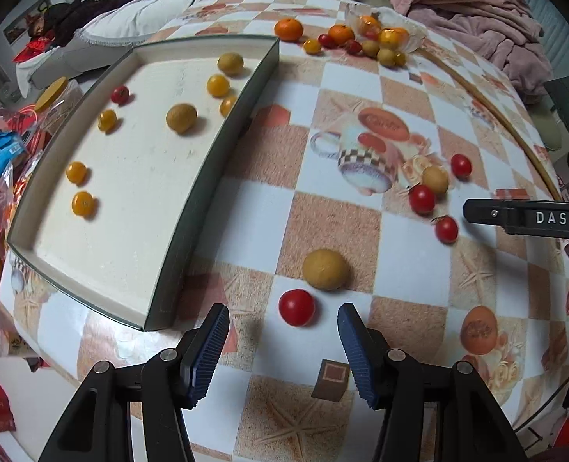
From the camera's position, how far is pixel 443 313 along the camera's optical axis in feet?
0.463

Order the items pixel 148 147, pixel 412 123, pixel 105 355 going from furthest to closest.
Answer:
pixel 412 123
pixel 148 147
pixel 105 355

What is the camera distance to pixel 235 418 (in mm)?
112

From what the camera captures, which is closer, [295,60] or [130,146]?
[130,146]

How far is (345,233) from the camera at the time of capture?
0.160m

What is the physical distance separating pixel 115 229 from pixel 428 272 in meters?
0.236

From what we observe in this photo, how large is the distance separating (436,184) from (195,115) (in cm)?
19.9

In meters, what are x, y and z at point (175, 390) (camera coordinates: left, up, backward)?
(0.035, -0.051, -0.059)

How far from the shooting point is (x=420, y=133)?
19.8cm

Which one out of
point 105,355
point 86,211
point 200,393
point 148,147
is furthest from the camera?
point 148,147

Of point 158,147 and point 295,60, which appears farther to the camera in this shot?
point 295,60

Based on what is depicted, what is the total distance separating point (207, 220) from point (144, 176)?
0.230 ft

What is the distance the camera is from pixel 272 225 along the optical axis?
16.1 cm

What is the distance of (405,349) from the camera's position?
0.133m

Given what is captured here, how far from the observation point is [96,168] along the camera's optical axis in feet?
0.557

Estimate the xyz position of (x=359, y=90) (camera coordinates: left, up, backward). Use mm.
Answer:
(-79, 150, -214)

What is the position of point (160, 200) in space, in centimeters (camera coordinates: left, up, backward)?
(9.1, 2.3, -16.0)

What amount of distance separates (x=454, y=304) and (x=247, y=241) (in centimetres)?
16.1

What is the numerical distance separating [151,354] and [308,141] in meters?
0.195

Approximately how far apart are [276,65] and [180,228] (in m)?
0.212

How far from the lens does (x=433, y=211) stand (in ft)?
0.554

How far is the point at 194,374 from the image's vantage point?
2.56 inches

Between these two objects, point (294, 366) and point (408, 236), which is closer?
point (294, 366)
